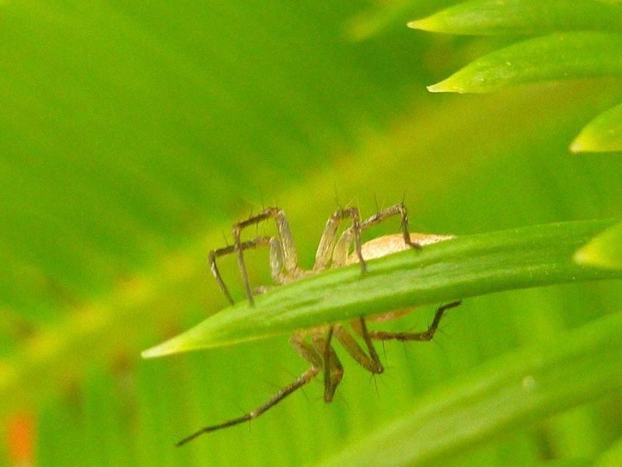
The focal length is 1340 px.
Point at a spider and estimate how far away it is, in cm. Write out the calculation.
Position in the image: (323, 261)
Endpoints: (183, 444), (400, 203)
Size in the image = sqrt((400 - 183)**2 + (444 - 203)**2) = 324 px
Actual size ~ 1.6 cm
Distance from the camera = focal length * actual size / size in the image = 1340 * 1.6 / 324 = 6.6 cm
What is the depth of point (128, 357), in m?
0.076
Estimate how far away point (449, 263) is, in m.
0.044
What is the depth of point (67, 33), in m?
0.076
